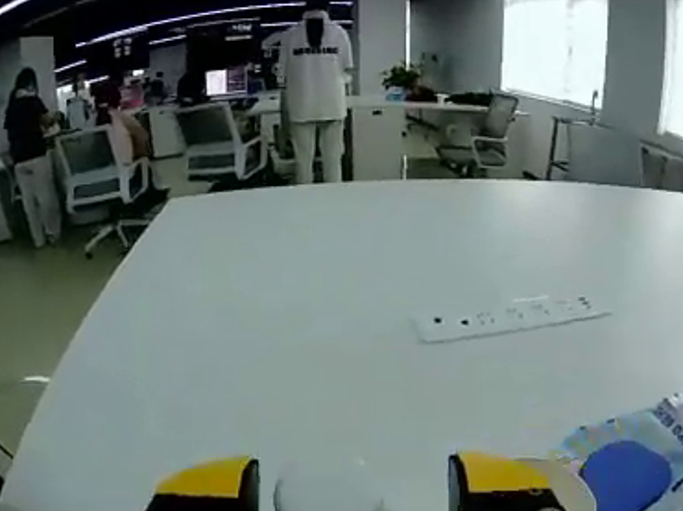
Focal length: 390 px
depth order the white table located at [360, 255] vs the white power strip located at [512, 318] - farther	The white table
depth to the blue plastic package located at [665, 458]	22 centimeters
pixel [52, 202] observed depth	255 centimeters
